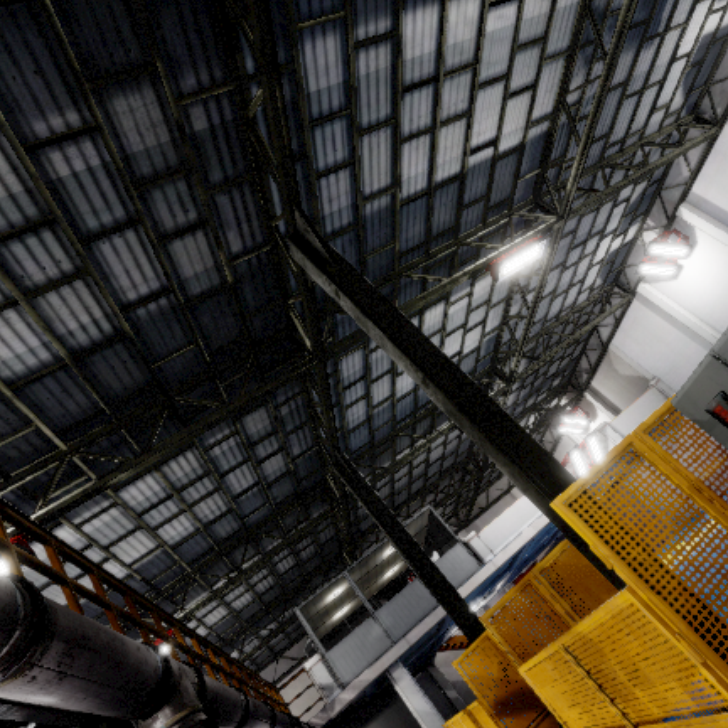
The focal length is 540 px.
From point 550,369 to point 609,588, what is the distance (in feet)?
62.2

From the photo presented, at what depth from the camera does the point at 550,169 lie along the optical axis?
45.9ft

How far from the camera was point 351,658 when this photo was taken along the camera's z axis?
17486 millimetres

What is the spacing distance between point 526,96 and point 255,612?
20.8 metres

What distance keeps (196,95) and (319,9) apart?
7.04ft

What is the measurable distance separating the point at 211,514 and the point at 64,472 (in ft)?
16.4

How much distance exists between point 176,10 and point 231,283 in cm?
427

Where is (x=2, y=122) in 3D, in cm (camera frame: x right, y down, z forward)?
(-400, -270, 652)

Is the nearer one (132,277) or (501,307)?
(132,277)

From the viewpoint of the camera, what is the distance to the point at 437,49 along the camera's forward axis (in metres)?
9.37

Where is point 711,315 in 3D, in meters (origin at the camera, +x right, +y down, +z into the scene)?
(13.49, -1.86, 19.63)

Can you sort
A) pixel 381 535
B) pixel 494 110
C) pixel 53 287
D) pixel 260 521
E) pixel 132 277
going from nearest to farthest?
pixel 53 287, pixel 132 277, pixel 494 110, pixel 260 521, pixel 381 535

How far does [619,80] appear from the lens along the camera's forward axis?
43.3 ft

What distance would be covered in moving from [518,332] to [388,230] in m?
10.0

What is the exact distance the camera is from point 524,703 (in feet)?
32.3

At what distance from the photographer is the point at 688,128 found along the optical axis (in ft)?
56.1

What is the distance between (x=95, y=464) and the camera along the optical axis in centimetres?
1111

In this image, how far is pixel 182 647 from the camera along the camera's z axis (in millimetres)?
8539

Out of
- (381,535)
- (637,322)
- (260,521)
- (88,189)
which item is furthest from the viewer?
(381,535)

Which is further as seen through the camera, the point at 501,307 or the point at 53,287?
the point at 501,307

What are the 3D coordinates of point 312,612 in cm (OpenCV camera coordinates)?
(-179, 911, 1987)

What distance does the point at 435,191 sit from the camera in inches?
465
